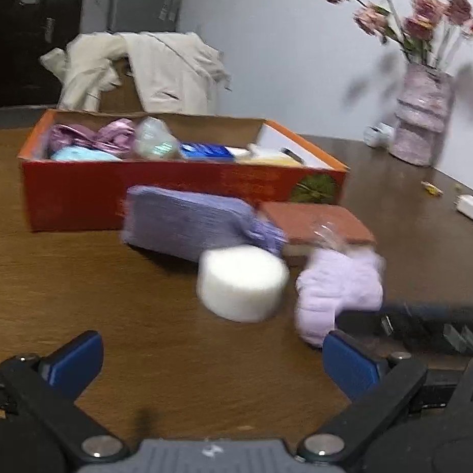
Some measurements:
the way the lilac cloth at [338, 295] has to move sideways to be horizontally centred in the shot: left.
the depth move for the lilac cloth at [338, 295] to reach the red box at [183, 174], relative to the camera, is farther
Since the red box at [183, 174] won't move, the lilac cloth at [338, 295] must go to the left in the image to meet it.
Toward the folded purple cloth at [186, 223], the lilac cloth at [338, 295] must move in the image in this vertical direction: up.
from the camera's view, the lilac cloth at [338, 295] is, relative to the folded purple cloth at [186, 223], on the right.
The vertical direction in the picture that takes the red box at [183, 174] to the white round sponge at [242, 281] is down.
